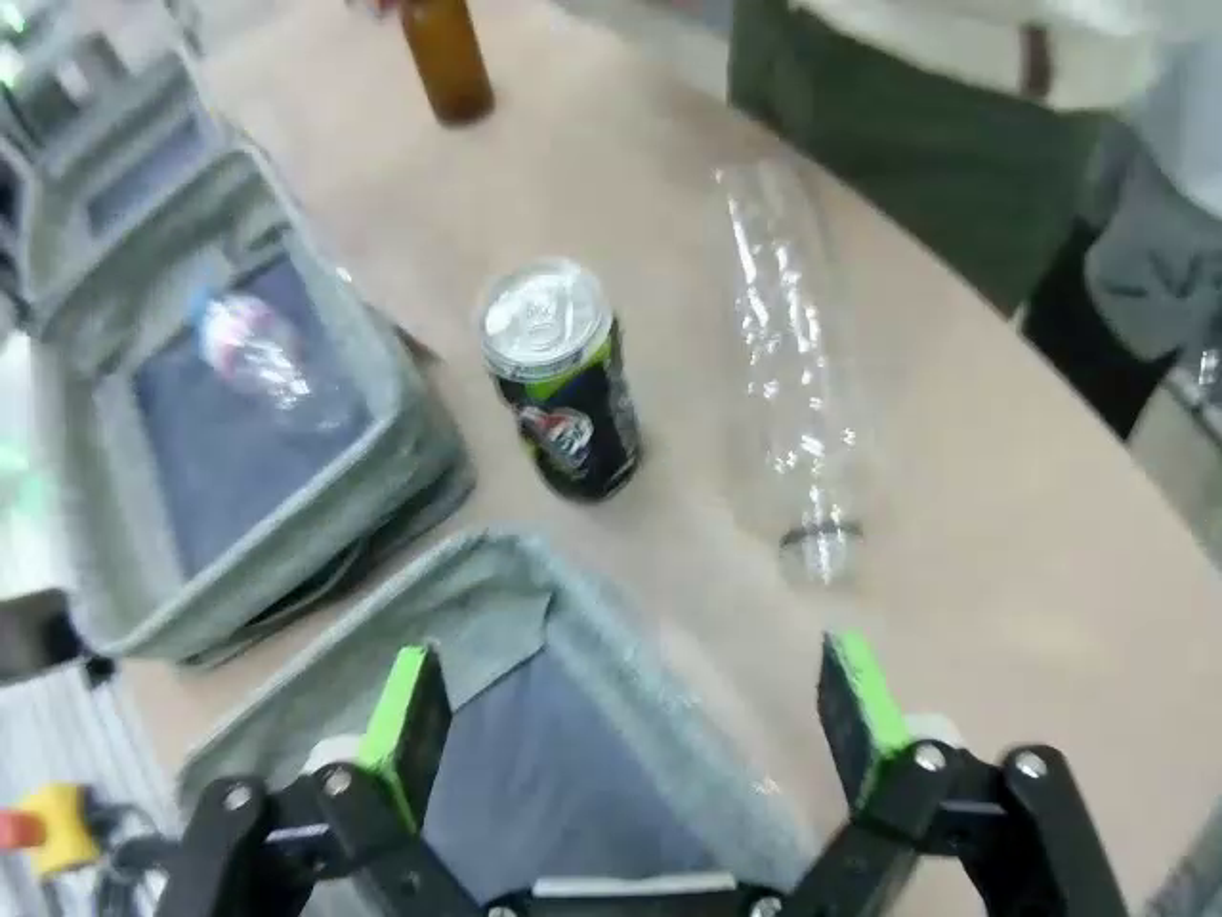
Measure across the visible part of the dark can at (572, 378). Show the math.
Actual size ≈ 5.3 cm
Endpoints: (509, 408), (621, 355)
Apparent size = √((621 − 509)² + (408 − 355)²) = 124 px
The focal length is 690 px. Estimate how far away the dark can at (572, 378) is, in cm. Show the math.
Distance from the camera = focal length × actual size / apparent size = 690 × 5.3 / 124 = 29.5 cm
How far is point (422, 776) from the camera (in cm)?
11.2
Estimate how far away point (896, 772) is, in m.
0.09
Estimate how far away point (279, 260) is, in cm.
46.4
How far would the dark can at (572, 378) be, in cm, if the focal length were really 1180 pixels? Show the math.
Distance from the camera = focal length × actual size / apparent size = 1180 × 5.3 / 124 = 50.4 cm
